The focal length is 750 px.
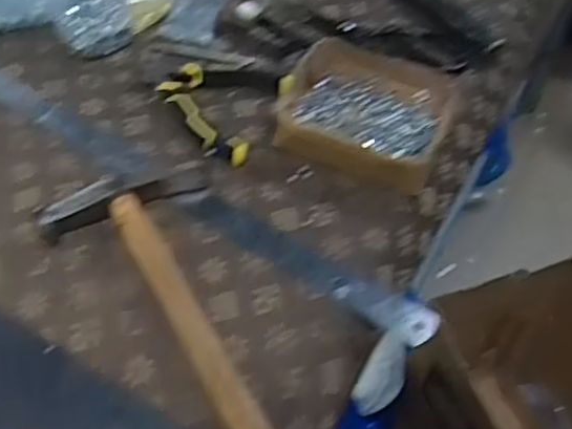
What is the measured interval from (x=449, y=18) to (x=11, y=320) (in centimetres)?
50.1

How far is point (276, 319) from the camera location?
0.535 m

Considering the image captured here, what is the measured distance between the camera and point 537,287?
108.8cm

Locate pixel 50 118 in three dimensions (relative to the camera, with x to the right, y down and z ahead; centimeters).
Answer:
(-20.4, -8.4, 64.6)

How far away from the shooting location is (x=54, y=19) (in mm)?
723

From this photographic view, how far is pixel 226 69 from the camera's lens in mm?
700

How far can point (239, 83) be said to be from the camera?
69.1 cm

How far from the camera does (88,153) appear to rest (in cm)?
62.3

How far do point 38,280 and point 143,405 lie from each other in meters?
0.130

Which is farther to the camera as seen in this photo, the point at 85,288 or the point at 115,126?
the point at 115,126

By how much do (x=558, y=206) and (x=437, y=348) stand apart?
67.6cm

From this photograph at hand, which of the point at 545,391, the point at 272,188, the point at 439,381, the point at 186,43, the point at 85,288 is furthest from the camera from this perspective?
the point at 545,391

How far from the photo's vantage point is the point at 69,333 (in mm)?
512

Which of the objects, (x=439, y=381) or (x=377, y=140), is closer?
(x=377, y=140)

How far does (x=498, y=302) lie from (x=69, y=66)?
0.764m

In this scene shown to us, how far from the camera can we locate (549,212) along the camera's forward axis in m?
1.620

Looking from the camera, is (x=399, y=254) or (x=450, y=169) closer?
(x=399, y=254)

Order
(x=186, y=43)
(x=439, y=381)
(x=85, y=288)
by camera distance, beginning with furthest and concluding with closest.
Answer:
1. (x=439, y=381)
2. (x=186, y=43)
3. (x=85, y=288)

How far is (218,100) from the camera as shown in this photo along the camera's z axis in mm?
679

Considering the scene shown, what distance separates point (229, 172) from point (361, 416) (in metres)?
0.530

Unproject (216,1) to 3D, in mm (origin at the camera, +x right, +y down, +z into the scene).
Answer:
(-72, -220, 770)

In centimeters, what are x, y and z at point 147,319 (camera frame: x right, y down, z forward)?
(-9.6, 7.3, 52.5)

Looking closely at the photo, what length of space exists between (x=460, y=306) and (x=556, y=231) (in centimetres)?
49.3
